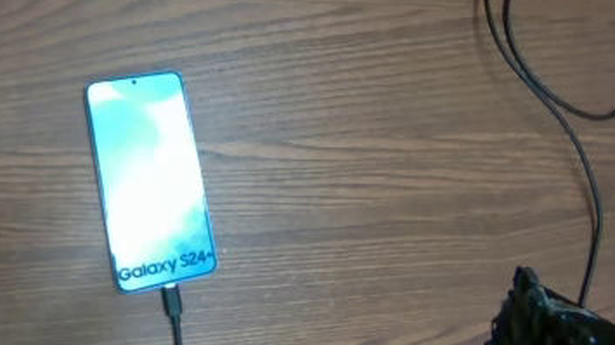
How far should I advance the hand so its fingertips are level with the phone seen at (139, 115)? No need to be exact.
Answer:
31 cm.
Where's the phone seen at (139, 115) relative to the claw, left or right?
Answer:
Left.
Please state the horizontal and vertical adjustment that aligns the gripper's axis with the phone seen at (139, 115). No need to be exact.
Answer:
Left: 8 cm / down: 12 cm.
